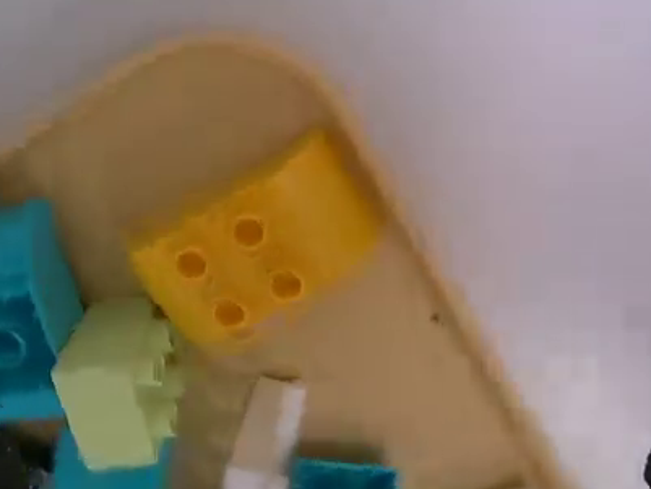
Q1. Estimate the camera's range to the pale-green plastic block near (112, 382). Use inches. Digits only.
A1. 6.2

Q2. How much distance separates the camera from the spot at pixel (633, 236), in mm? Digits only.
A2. 176

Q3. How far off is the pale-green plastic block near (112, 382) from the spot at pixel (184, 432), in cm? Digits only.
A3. 5.4

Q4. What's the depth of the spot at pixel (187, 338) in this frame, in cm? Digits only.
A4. 16.9

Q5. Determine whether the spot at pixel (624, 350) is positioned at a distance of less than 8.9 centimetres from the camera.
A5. no

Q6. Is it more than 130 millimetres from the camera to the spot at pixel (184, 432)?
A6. yes

